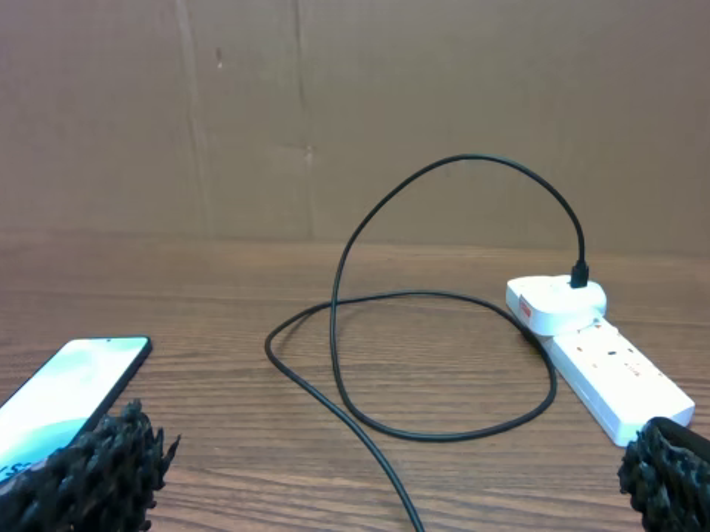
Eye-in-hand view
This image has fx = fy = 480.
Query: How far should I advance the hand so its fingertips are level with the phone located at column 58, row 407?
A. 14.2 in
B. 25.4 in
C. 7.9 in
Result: C
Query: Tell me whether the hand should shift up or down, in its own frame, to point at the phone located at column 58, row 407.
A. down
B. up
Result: A
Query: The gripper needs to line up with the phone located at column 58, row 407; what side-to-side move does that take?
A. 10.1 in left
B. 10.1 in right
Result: A
